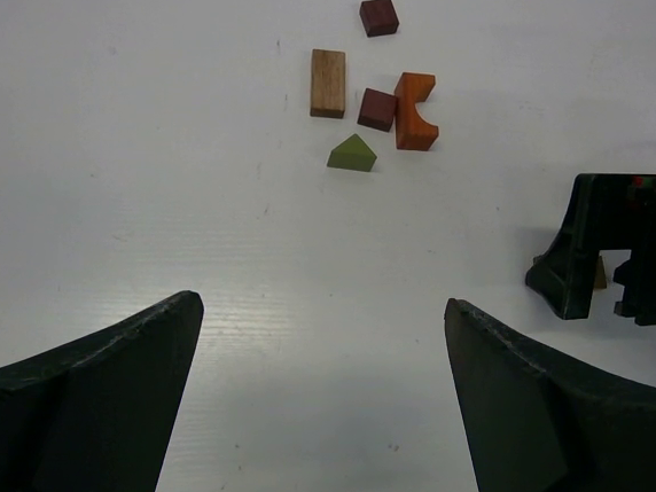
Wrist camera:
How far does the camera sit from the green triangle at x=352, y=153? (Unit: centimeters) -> Approximately 36.5 cm.
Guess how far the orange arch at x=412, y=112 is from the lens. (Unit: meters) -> Approximately 0.382 m.
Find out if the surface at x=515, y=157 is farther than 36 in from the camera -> No.
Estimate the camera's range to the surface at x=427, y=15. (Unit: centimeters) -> Approximately 44.3 cm.
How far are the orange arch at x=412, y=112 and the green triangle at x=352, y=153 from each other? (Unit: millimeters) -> Approximately 66 mm.
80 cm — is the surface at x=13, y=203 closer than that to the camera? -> Yes.
